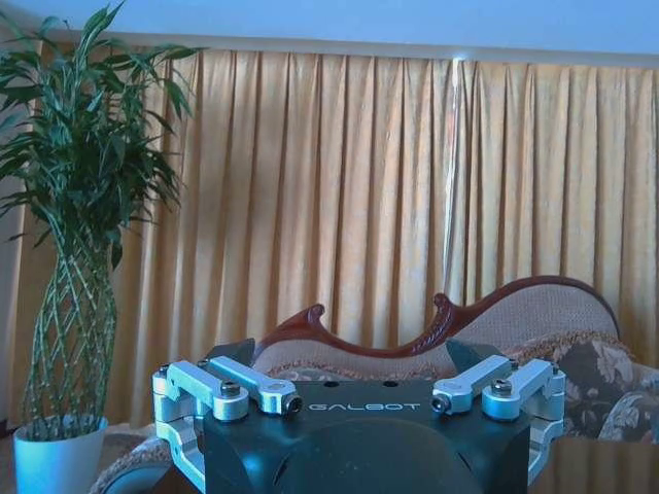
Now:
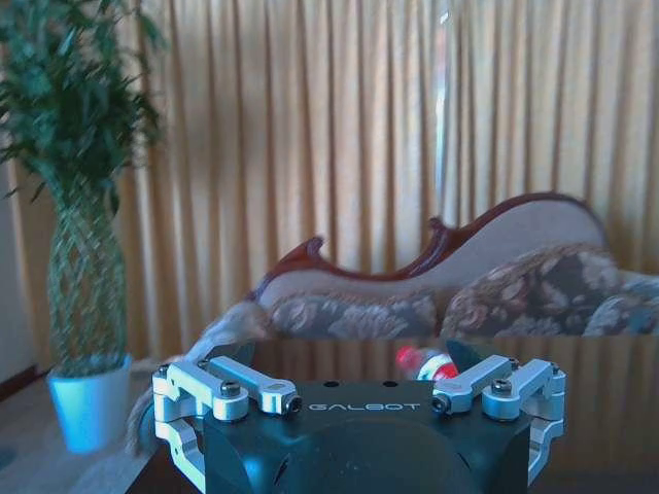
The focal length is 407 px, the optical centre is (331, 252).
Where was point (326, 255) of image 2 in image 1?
[326, 326]
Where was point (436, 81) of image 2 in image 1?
[445, 162]
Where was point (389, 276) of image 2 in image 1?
[391, 352]
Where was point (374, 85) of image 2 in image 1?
[385, 161]
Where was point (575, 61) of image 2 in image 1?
[580, 152]
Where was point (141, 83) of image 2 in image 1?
[161, 143]
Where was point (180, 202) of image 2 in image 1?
[184, 259]
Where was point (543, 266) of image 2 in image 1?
[553, 353]
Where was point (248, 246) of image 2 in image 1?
[247, 309]
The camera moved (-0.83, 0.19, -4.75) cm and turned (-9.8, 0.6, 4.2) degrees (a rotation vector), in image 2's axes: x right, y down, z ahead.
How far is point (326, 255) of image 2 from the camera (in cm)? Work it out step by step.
Same point in image 1: (326, 326)
Lens distortion: small
With the camera's turn undone = (326, 326) rotated by (9.8, -0.6, -4.2) degrees = (325, 256)
Parallax in x = 325 − 326 = -1 px, too small to triangulate
Estimated depth ≈ 244.2 cm
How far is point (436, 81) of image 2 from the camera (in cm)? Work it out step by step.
Same point in image 1: (445, 162)
Lens distortion: small
With the camera's turn undone = (445, 162) rotated by (9.8, -0.6, -4.2) degrees = (437, 77)
Parallax in y = 77 − 81 = -4 px, too small to triangulate
Estimated depth ≈ 231.7 cm
